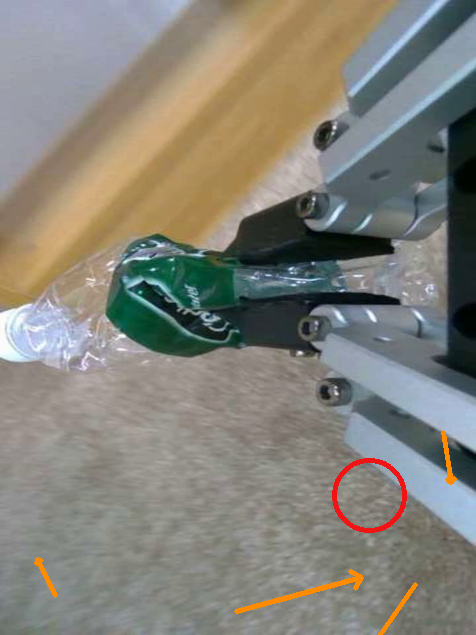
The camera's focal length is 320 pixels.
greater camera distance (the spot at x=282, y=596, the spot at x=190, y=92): spot at x=190, y=92
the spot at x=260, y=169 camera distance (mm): 347
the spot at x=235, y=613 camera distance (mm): 176
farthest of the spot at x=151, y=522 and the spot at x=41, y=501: spot at x=41, y=501
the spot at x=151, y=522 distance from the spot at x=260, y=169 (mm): 336
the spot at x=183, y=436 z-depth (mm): 249
